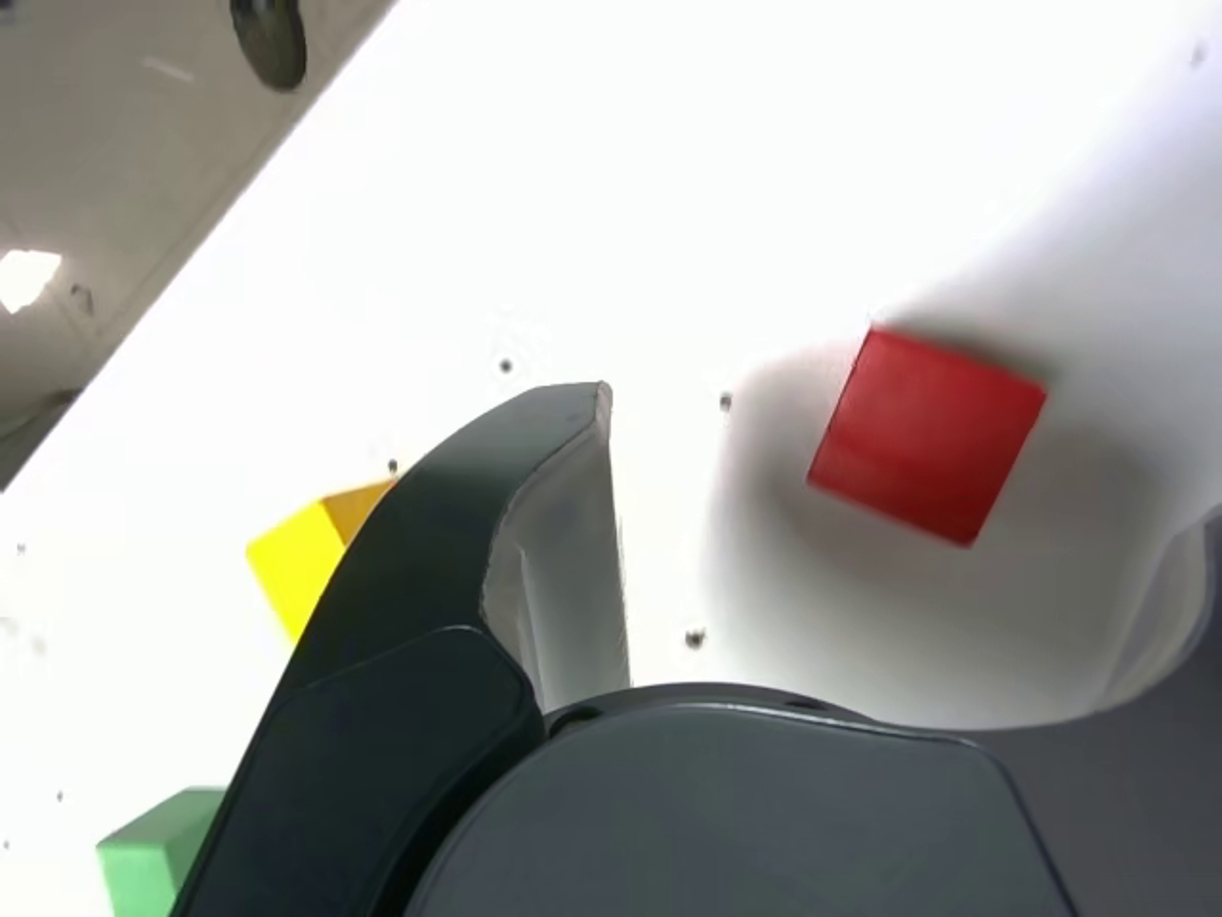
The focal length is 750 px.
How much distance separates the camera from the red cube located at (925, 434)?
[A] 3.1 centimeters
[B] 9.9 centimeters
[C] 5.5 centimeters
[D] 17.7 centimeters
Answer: D
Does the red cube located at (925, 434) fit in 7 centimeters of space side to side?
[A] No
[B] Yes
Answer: B
